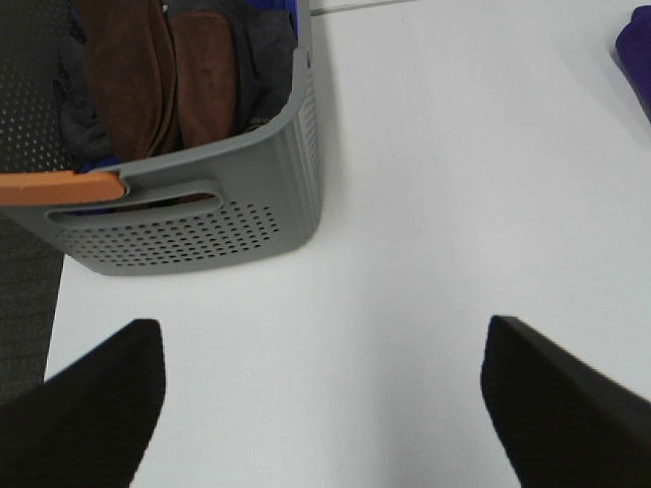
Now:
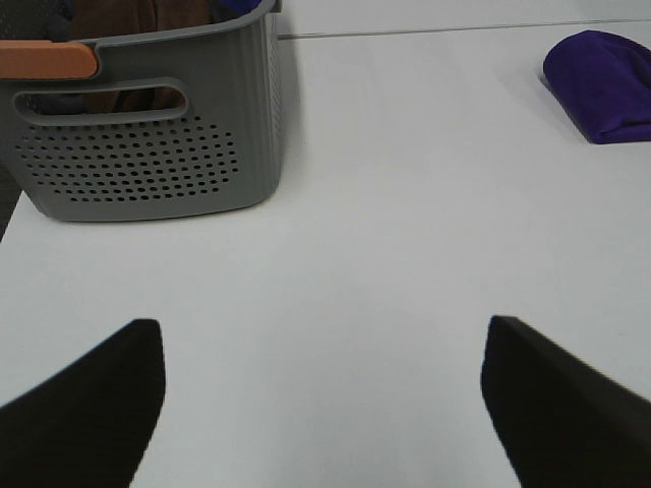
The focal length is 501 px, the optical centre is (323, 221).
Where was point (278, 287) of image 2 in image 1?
[328, 346]
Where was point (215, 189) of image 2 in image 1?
[257, 246]
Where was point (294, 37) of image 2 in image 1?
[325, 11]
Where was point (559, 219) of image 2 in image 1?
[625, 252]
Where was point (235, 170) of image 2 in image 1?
[276, 230]
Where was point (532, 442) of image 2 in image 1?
on the gripper
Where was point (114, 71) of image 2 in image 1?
[143, 186]
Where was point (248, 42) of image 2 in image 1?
[281, 139]
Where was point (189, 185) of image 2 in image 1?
[231, 247]
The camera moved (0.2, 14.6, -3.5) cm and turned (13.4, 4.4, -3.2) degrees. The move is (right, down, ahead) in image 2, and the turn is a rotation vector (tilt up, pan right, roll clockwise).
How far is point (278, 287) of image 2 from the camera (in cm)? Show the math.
Same point in image 1: (328, 346)
Lens distortion: small
With the camera's turn undone = (328, 346) rotated by (-13.4, -4.4, 3.2) degrees = (277, 480)
Shift in y = 480 - 287 = 193 px
Pixels from centre = 480 - 221 = 259 px
Depth = (focal length * move down - pixels from centre * move ahead) / shift = (501 * 14.6 - 259 * (-3.5)) / 193 = (7314.6 - (-906.5)) / 193 = 8221.1 / 193 = 42.6 cm
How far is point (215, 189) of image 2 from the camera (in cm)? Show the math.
Same point in image 1: (257, 246)
Lens distortion: small
With the camera's turn undone = (257, 246) rotated by (-13.4, -4.4, 3.2) degrees = (209, 363)
Shift in y = 363 - 189 = 174 px
Pixels from centre = 363 - 221 = 142 px
Depth = (focal length * move down - pixels from centre * move ahead) / shift = (501 * 14.6 - 142 * (-3.5)) / 174 = (7314.6 - (-497)) / 174 = 7811.6 / 174 = 44.9 cm
